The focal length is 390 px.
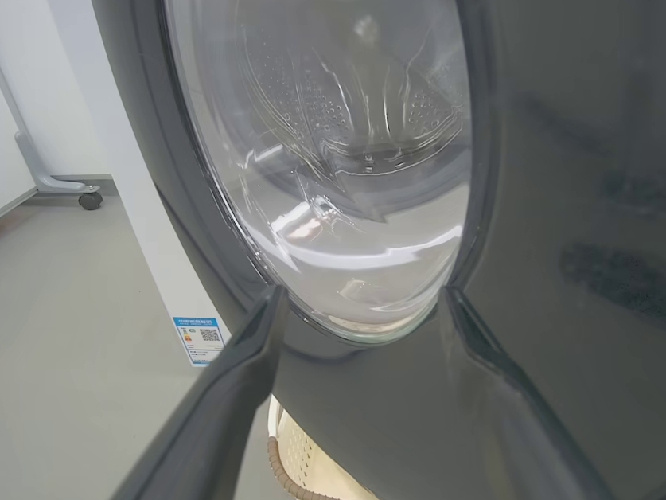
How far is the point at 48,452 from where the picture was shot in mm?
583

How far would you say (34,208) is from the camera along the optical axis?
125.1 centimetres

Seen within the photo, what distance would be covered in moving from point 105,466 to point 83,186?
37.14 inches

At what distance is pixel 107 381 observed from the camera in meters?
0.676

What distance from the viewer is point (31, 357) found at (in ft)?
2.421

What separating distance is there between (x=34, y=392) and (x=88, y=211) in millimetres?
676

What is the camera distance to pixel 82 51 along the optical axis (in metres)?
0.374

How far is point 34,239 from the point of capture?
109.3cm

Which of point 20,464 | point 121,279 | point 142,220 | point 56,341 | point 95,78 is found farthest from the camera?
point 121,279

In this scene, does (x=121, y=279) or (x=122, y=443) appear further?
(x=121, y=279)

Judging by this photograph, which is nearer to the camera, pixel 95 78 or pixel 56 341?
pixel 95 78

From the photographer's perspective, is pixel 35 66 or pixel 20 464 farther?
pixel 35 66

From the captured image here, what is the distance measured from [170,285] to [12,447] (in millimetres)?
355

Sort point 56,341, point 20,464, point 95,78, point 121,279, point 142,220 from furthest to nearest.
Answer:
point 121,279
point 56,341
point 20,464
point 142,220
point 95,78

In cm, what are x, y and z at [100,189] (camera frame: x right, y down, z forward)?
(-72.3, -19.0, 125.6)

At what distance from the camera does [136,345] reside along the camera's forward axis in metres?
0.735

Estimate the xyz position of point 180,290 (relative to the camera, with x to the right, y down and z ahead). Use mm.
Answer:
(-205, 55, 545)

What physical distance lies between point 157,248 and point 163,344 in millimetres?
296

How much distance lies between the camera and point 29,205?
1.272 m

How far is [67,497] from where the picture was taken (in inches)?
20.84

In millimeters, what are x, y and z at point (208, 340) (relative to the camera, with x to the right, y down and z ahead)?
(-186, 135, 603)

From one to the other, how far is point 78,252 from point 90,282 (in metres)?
0.157

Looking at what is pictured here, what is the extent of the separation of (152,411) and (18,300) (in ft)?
1.627
